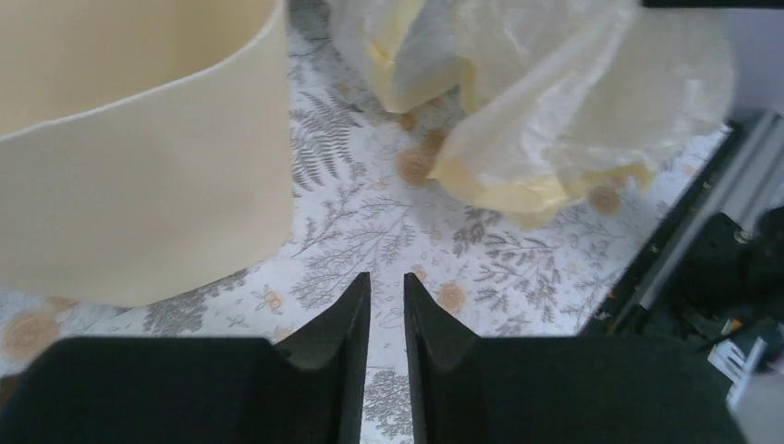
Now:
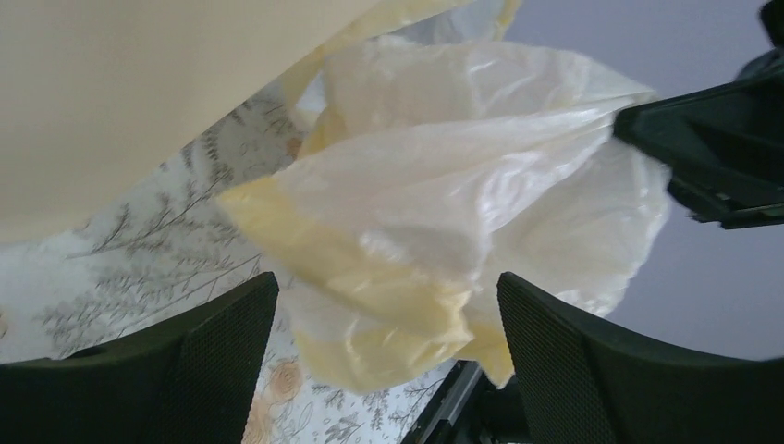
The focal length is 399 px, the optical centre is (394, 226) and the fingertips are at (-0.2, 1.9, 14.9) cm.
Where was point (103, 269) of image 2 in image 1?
[310, 258]
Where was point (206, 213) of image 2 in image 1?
[356, 202]
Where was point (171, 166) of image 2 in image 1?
[323, 179]
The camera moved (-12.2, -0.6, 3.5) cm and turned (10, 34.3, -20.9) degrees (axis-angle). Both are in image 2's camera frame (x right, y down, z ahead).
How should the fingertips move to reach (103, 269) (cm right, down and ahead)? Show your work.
In image 1: (310, 258)
Lens distortion: small
Without the rotation = (310, 258) rotated by (-10, -34.3, 20.9) degrees = (-51, 254)
Parallax in x = -51 - 103 = -154 px
Pixels from centre = -51 - 394 = -445 px
Depth = (focal length * move right - pixels from centre * move ahead) / parallax = (399 * (-12.2) - (-445) * 3.5) / (-154) = (-4867.8 - (-1557.5)) / (-154) = -3310.3 / (-154) = 21.5 cm
Right of the camera: about -15.9 cm
Down from the camera: about 2.4 cm
From the fingertips = (right, down, depth) - fingertips = (-15.9, 2.4, 21.5) - (-0.2, 1.9, 14.9) = (-15.7, 0.5, 6.6) cm
Between the fingers? no
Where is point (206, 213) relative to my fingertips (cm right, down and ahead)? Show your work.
In image 1: (356, 202)
Lens distortion: small
Without the rotation = (356, 202) rotated by (-10, -34.3, 20.9) degrees = (70, 207)
Parallax in x = 70 - 206 = -136 px
Pixels from centre = 70 - 394 = -324 px
Depth = (focal length * move right - pixels from centre * move ahead) / parallax = (399 * (-12.2) - (-324) * 3.5) / (-136) = (-4867.8 - (-1134)) / (-136) = -3733.8 / (-136) = 27.5 cm
Right of the camera = (x - centre x) * depth / focal length = (206 - 394) * 27.5 / 399 = -13.0 cm
Down from the camera = (y - centre y) * depth / focal length = (213 - 226) * 27.5 / 399 = -0.9 cm
From the fingertips = (right, down, depth) - fingertips = (-13.0, -0.9, 27.5) - (-0.2, 1.9, 14.9) = (-12.8, -2.8, 12.6) cm
Between the fingers? no
